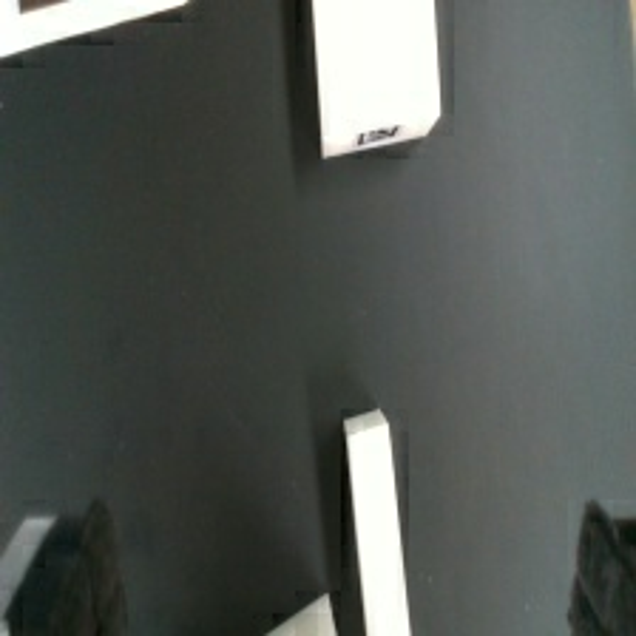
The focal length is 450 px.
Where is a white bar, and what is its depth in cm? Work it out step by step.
Position in the image: (373, 472)
Edges: (355, 527), (397, 522)
Size in pixels = √((397 − 355)² + (527 − 522)²) = 42 px
Physical size ≈ 2.1 cm
Depth = focal length × physical size / size in pixels = 450 × 2.1 / 42 = 22.5 cm
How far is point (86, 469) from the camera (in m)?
0.248
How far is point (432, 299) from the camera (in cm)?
25.1
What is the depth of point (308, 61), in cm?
24.8
